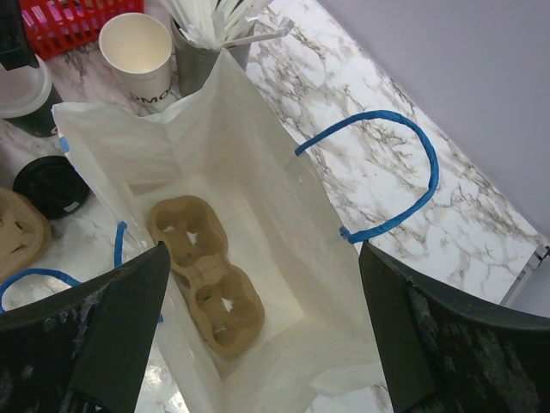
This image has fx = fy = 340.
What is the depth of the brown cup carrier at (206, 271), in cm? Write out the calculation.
True span ≈ 22.1 cm
Edge pixels: (169, 200), (246, 348)
Span in the image = √((246 − 169)² + (348 − 200)²) = 167 px
Depth = focal length × true span ÷ span in the image = 340 × 22.1 ÷ 167 = 45.0 cm
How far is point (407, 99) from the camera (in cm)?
63.1
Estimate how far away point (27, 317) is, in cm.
7.4
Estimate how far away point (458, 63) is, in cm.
52.1
